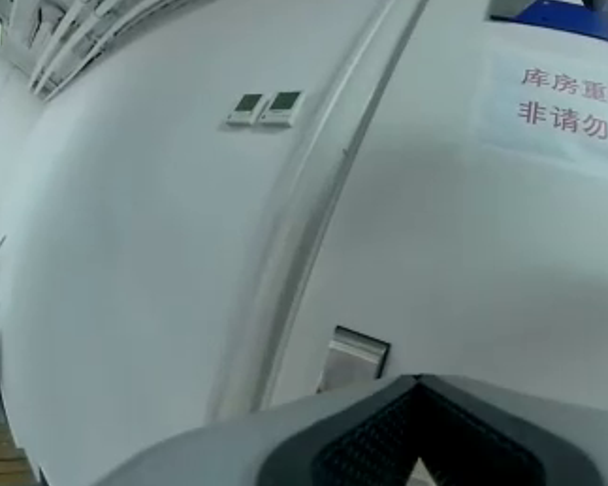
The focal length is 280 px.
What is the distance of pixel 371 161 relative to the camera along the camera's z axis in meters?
0.393

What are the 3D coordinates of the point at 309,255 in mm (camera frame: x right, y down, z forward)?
(7, 17, 403)

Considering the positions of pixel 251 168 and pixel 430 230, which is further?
pixel 251 168

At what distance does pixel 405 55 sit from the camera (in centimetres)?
43.1

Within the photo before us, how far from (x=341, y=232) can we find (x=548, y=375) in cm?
30.8

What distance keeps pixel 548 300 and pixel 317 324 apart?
0.922 feet

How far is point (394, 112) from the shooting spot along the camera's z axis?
0.402m

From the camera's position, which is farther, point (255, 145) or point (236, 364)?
point (255, 145)

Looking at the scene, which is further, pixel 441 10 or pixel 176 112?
pixel 176 112

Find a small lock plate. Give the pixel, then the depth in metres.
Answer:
(352, 355), 0.314 metres

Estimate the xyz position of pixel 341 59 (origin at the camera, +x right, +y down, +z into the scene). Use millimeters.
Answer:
(55, -375, 528)

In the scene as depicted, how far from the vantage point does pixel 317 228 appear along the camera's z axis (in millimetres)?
411

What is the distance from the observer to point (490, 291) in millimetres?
264

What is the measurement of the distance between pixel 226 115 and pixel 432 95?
0.469 meters

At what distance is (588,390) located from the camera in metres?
0.178

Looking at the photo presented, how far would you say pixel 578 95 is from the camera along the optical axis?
10.00 inches

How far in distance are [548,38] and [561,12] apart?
10.5 centimetres

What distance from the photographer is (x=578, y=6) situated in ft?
0.914
